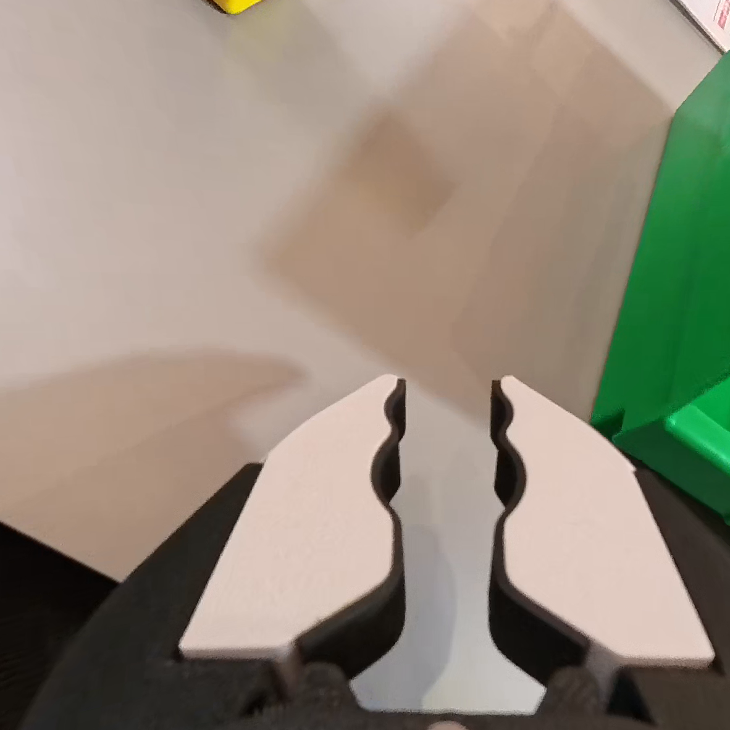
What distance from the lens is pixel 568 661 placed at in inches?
2.37

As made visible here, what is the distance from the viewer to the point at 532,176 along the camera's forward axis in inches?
9.83

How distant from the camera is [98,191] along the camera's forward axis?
0.177 m

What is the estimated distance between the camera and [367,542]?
0.255ft

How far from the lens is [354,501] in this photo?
86mm

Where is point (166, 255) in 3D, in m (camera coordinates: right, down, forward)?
(-0.058, -0.032, 0.175)

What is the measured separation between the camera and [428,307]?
198mm

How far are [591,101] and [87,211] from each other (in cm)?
27.4

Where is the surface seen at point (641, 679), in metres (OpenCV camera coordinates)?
(0.034, 0.039, 0.053)

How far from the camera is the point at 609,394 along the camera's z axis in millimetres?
193

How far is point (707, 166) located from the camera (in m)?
0.220

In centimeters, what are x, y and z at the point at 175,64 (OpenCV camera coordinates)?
(-6.3, -10.6, 20.6)

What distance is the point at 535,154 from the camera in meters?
0.257

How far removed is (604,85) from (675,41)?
127 millimetres

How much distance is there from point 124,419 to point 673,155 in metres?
0.309
